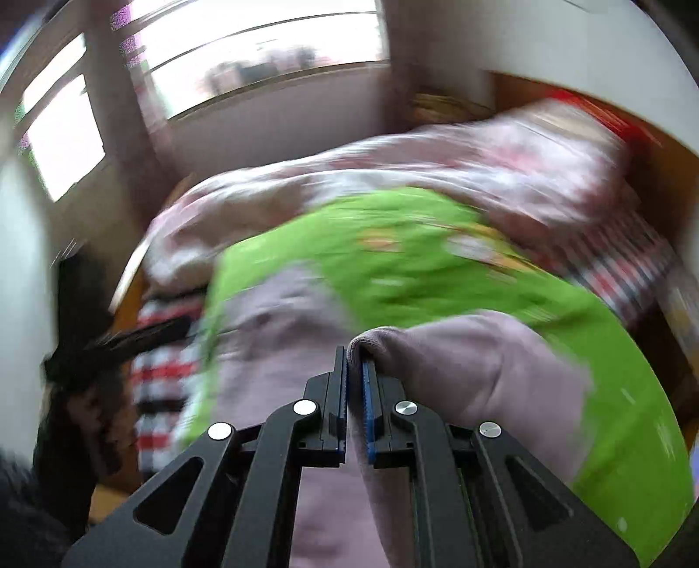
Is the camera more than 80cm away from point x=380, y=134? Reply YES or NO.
YES
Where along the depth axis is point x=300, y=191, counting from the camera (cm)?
68.5
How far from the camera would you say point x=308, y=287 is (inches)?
11.8
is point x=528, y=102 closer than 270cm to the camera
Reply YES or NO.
YES
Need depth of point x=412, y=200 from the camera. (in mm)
438
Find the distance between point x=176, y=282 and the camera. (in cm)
62.9
